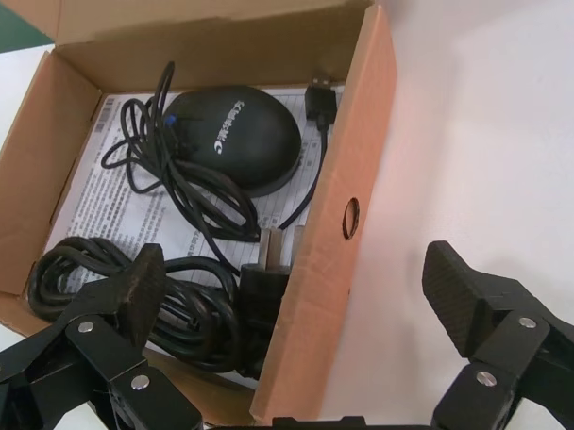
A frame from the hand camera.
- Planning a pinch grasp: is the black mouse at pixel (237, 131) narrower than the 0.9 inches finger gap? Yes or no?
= no
